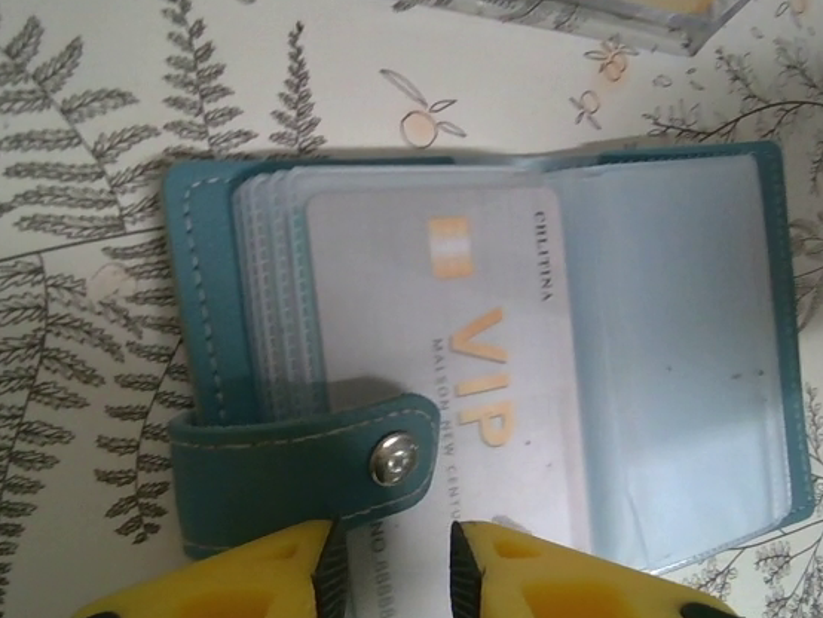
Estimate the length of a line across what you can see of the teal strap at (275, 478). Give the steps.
Actual span ~ 4.3 cm
Edges: (175, 486), (433, 466)
Apparent span = sqrt((433 - 175)**2 + (486 - 466)**2) = 259 px
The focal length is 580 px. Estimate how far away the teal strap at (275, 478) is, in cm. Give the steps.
Distance from the camera = focal length * actual span / apparent span = 580 * 4.3 / 259 = 9.6 cm
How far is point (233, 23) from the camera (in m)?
0.103
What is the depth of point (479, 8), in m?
0.127
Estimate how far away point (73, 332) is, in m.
0.091
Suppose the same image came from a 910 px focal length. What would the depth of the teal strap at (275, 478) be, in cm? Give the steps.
Distance from the camera = focal length * actual span / apparent span = 910 * 4.3 / 259 = 15.1 cm
